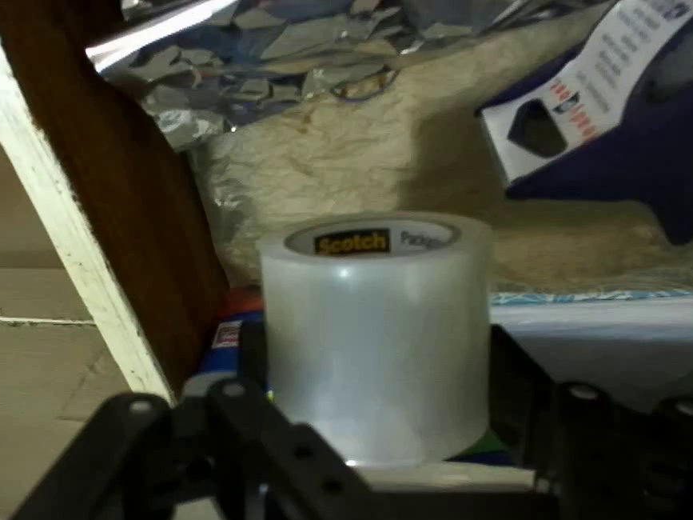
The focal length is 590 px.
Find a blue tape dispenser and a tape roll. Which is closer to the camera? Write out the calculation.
Blue tape dispenser: pixel (607, 173), depth ≈ 16.7 cm
Tape roll: pixel (376, 340), depth ≈ 13.3 cm
Depths: 13.3 < 16.7
Answer: tape roll
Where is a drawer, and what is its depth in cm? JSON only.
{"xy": [49, 183], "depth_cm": 20.2}
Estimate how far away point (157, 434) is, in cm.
11.0
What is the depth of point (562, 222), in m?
0.245
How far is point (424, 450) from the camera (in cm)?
14.0
